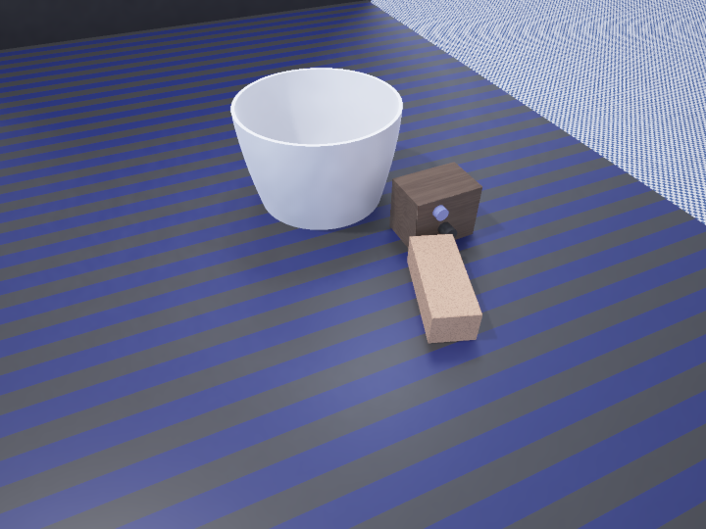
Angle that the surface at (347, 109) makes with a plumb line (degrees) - 8 deg
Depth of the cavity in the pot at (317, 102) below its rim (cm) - 14.4cm
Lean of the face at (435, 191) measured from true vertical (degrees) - 90 deg
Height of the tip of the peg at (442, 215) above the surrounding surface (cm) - 1.0cm
